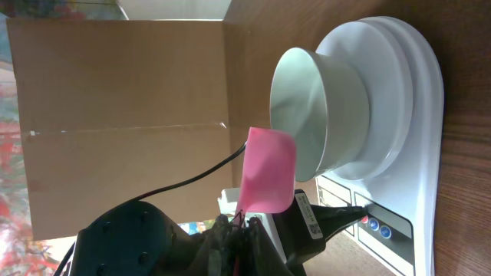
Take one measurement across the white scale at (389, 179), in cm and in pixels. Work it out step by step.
Real span ≈ 21.6 cm
Edges: (379, 17), (380, 261)
Span in pixels = √((380 - 379)² + (261 - 17)²) = 244 px
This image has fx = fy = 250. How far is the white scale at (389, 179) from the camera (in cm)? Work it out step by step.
Depth = focal length × real span / span in pixels = 250 × 21.6 / 244 = 22.1 cm
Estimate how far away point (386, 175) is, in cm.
20.5
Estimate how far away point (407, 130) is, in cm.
17.3
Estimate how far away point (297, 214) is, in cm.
15.8
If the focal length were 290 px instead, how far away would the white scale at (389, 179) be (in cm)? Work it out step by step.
Depth = focal length × real span / span in pixels = 290 × 21.6 / 244 = 25.7 cm
